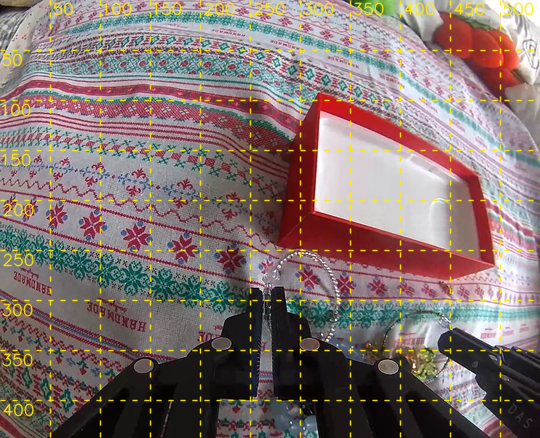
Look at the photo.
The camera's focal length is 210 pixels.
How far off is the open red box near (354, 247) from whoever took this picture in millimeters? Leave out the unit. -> 149
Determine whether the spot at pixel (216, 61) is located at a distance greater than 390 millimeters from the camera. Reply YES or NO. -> NO
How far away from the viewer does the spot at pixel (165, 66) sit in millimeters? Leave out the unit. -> 180
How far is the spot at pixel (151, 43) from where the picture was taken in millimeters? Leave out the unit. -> 179
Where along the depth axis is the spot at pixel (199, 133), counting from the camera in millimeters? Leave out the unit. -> 160
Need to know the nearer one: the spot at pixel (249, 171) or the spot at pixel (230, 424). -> spot at pixel (230, 424)
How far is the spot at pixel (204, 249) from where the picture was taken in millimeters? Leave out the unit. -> 143
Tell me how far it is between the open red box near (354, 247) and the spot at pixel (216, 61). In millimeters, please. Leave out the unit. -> 196
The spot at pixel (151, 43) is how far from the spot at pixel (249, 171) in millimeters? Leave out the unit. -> 183
